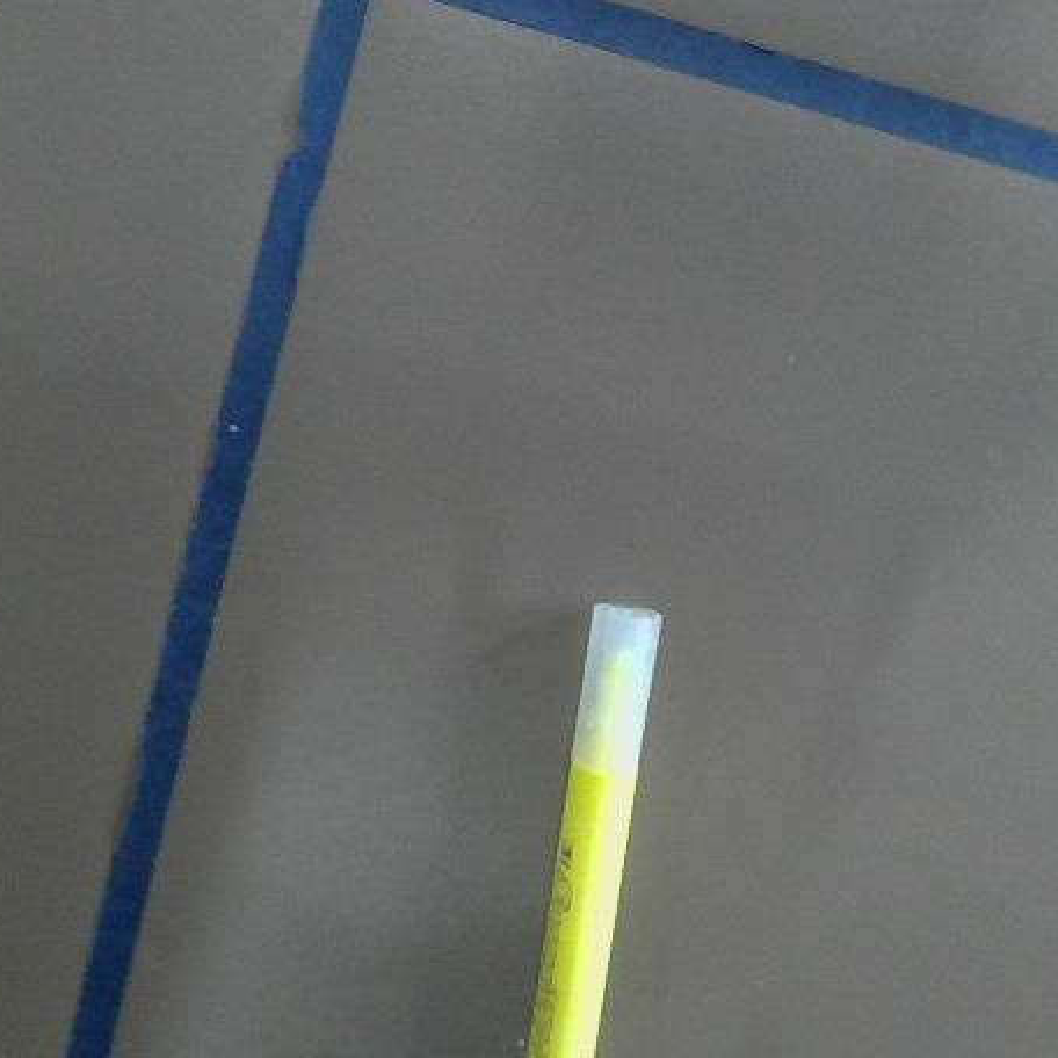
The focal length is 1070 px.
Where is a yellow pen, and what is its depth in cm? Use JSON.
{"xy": [622, 629], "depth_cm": 23.9}
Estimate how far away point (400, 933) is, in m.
0.253
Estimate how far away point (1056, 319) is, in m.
0.245
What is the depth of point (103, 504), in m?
0.240
